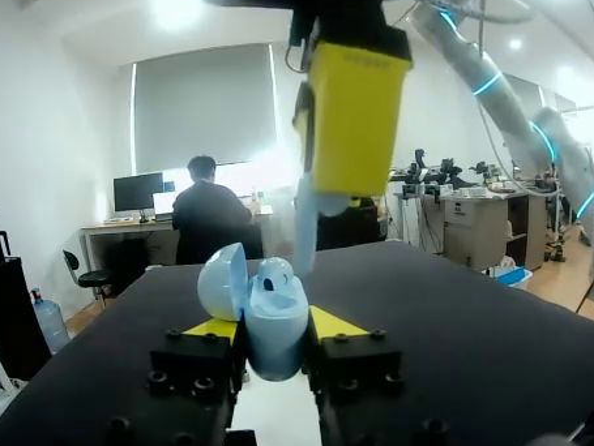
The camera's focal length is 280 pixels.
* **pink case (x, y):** not in the image
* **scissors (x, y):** scissors not found
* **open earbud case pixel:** (265, 307)
